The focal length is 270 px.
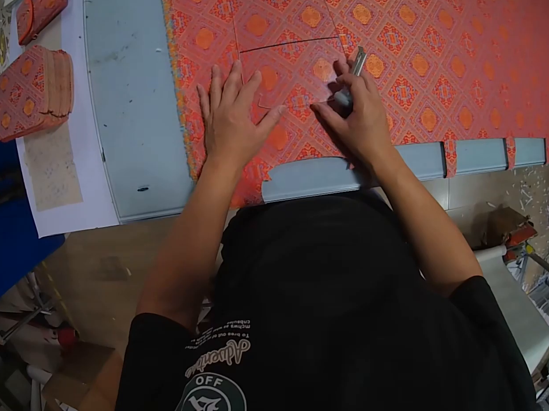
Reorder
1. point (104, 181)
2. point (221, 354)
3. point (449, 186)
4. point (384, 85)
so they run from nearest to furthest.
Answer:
point (221, 354) → point (384, 85) → point (104, 181) → point (449, 186)

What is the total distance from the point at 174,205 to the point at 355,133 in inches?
13.49

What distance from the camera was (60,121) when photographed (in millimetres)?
426

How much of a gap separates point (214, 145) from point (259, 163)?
86 mm

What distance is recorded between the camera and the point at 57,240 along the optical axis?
151.9cm

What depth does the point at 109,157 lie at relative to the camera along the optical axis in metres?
0.459

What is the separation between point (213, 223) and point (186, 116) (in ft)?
0.645

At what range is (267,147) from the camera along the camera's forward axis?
44.9 cm

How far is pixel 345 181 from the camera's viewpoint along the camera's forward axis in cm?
46.3

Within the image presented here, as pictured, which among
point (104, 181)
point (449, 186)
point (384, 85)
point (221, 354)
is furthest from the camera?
point (449, 186)

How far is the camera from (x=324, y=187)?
468 mm

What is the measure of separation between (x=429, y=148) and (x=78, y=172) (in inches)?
28.05

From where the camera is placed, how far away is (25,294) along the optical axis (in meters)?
1.507

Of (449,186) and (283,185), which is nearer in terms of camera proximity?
(283,185)

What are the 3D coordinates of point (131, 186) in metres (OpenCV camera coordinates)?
(-0.276, -0.037, 0.474)

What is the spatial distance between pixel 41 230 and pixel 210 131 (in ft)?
1.844

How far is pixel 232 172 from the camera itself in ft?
1.324

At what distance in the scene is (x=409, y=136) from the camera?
43.0 cm

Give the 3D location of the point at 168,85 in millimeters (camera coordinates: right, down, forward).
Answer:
(-181, -214, 419)

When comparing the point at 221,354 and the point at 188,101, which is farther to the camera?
the point at 188,101

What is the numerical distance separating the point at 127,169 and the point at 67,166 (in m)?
0.182

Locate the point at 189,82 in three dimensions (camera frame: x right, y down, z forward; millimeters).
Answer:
(-140, -211, 413)

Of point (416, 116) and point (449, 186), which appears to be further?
point (449, 186)
